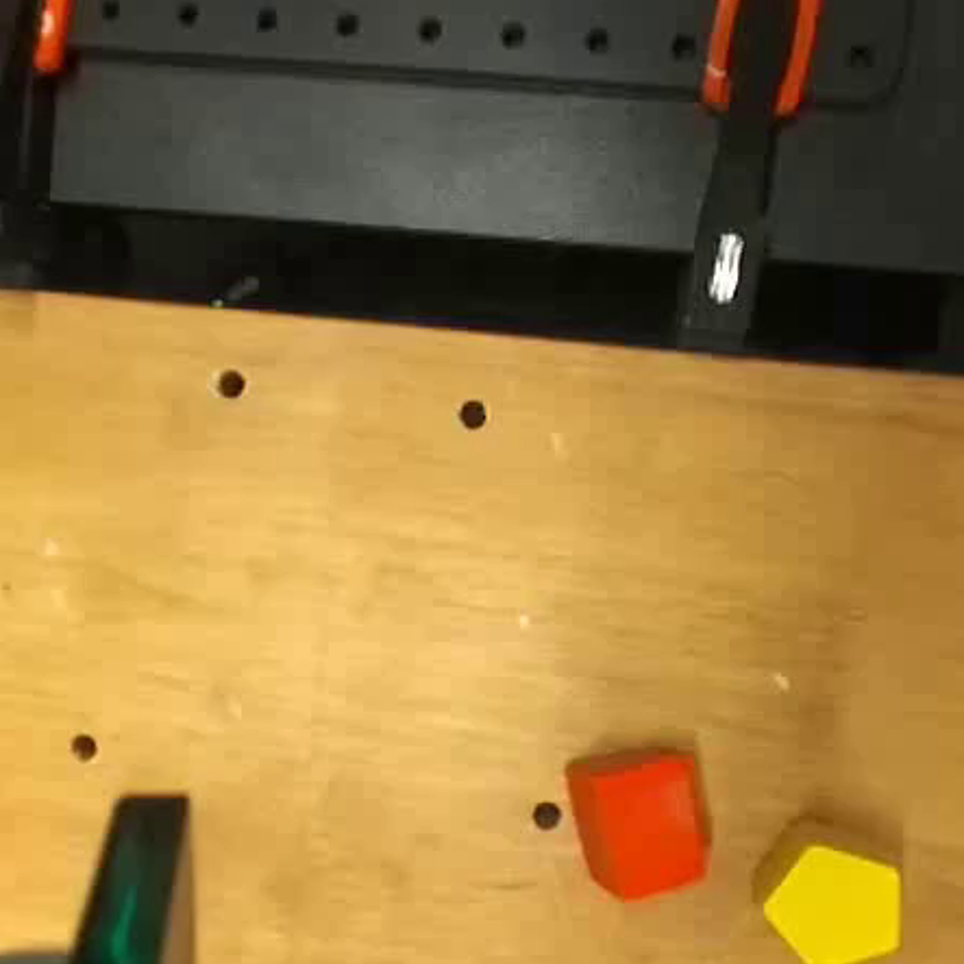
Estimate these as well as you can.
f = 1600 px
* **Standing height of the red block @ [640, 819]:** 0.036m
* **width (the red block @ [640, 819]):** 0.038m
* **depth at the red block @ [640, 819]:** 0.486m
